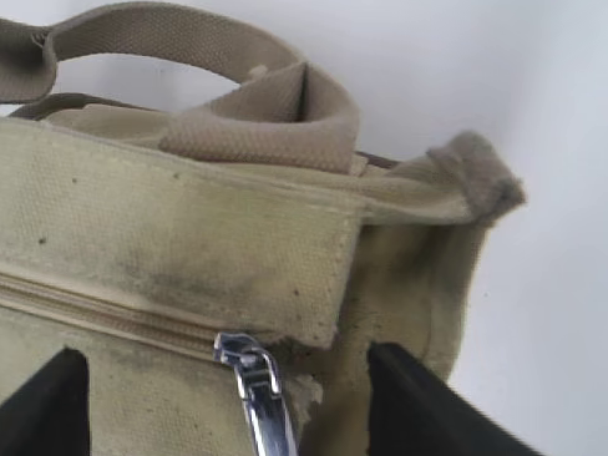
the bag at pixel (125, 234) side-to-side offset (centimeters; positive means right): -2.5
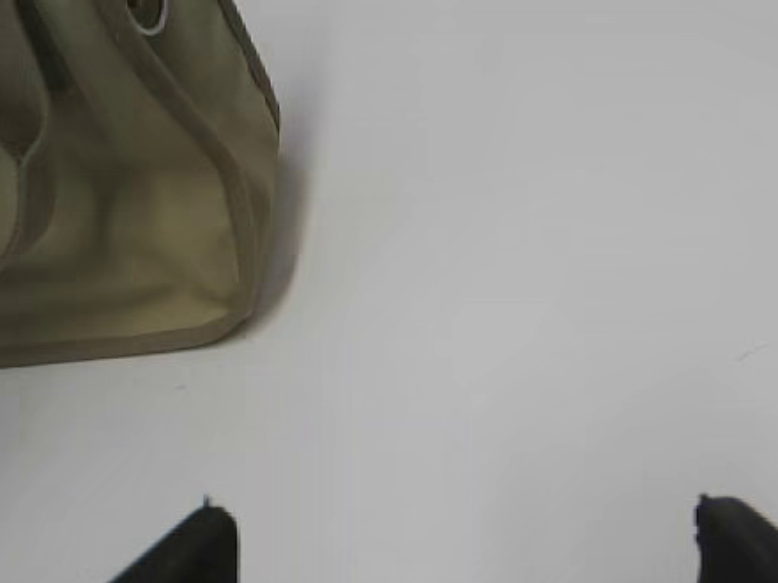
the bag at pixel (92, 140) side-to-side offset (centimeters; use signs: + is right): -15.2
